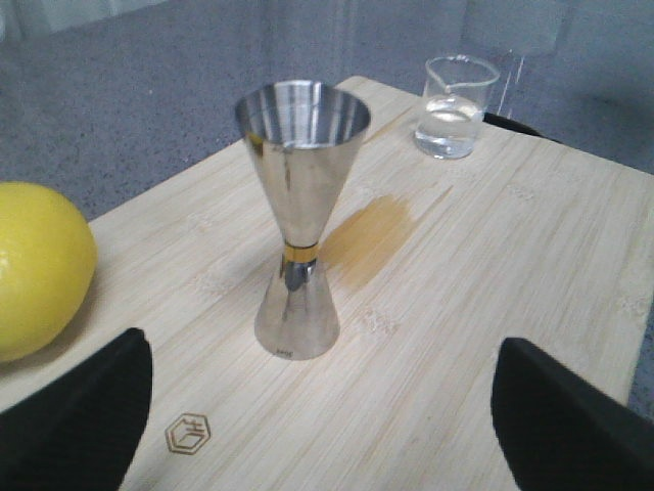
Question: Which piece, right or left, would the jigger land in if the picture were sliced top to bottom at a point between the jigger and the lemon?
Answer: Right.

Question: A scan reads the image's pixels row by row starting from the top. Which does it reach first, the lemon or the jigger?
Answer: The jigger.

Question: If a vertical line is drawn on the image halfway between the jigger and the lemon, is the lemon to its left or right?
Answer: Left.

